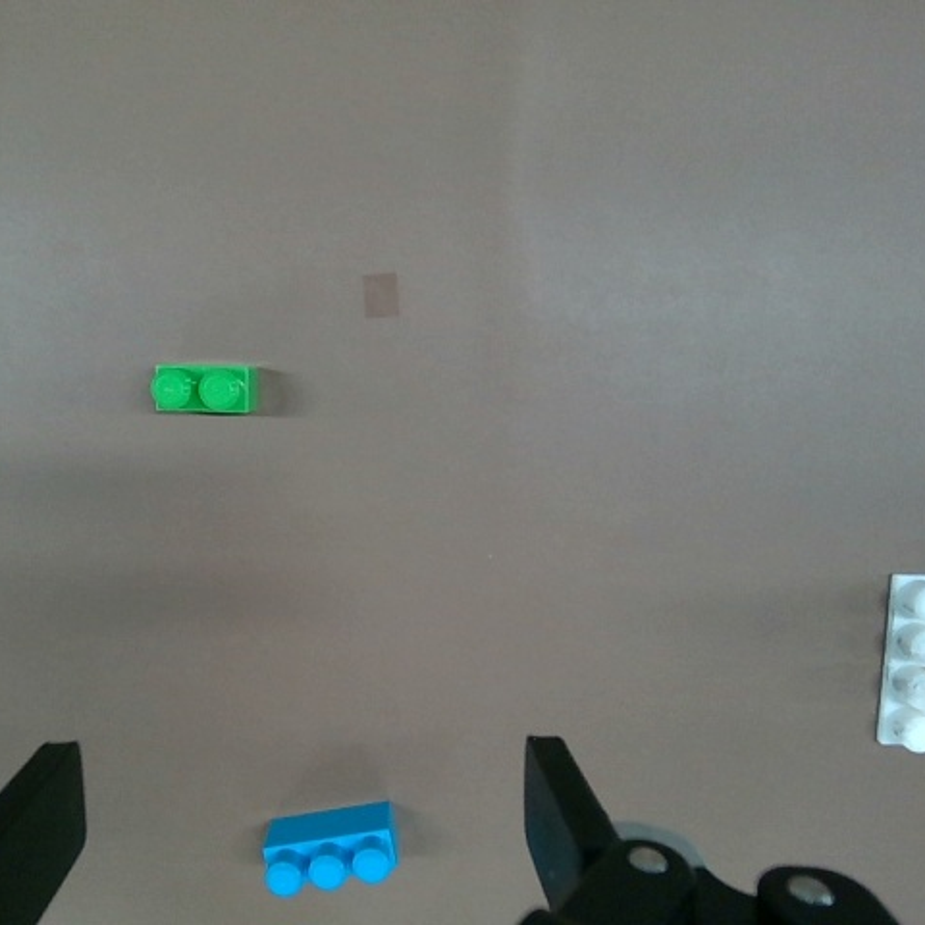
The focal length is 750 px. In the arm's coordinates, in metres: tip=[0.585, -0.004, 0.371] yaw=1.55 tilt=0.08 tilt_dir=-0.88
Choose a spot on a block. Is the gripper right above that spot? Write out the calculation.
Block: at (330, 846)
Going straight down, the gripper lands at: (373, 483)
Gap right in the image ≈ -0.033 m
Gap up in the image ≈ -0.259 m
Image right, in the arm's axes = (cos(yaw), sin(yaw)) = (cos(1.55), sin(1.55)) = (0.021, 1.000)
Image up, in the arm's axes = (-sin(yaw), cos(yaw)) = (-1.000, 0.021)
Move = gap right × image right + gap up × image up = -0.033 × (0.021, 1.000) + (-0.259) × (-1.000, 0.021) = (0.258, -0.038) m
Target = tip + move = (0.585, -0.004) + (0.258, -0.038) = (0.843, -0.042) m
Distance to move = √(0.258² + (-0.038)²) = 0.261 m
Lined up (within 0.02 m)? 0.261 ≥ 0.02, so no
